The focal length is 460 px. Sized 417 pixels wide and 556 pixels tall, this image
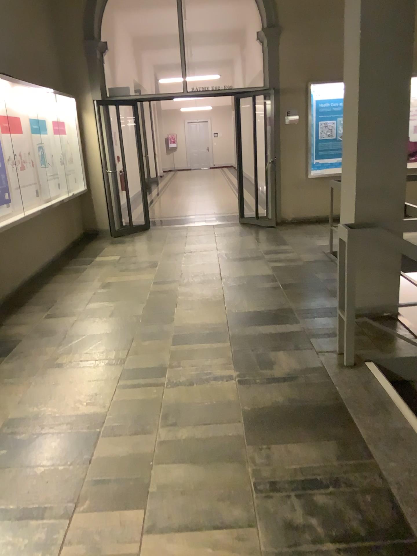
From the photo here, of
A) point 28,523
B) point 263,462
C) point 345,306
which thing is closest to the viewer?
point 28,523

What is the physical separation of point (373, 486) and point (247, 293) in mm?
2563

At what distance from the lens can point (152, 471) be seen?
7.00ft

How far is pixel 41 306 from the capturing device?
14.4ft

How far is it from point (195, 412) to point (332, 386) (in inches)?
32.9

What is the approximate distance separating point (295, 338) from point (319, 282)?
134 cm

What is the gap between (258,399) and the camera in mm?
2656

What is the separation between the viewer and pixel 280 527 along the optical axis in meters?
1.79

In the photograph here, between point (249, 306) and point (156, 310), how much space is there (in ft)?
2.73

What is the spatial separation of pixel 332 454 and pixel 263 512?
0.49 meters

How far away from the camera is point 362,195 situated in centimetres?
352

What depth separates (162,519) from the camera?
6.09ft

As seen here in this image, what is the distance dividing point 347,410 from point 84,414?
1455mm

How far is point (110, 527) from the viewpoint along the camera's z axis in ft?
6.00

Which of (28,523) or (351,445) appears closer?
(28,523)

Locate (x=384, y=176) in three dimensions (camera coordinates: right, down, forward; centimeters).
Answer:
(132, -71, 344)

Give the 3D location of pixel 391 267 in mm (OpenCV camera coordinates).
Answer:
(1448, -37, 3646)

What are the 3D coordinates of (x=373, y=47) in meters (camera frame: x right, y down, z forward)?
(1.15, -1.56, 3.21)

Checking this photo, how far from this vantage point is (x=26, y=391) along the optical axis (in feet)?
9.53

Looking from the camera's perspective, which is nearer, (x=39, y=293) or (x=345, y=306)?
(x=345, y=306)

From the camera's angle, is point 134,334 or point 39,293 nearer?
point 134,334

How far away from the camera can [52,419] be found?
258 cm

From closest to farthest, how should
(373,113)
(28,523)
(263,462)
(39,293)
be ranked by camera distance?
(28,523) < (263,462) < (373,113) < (39,293)
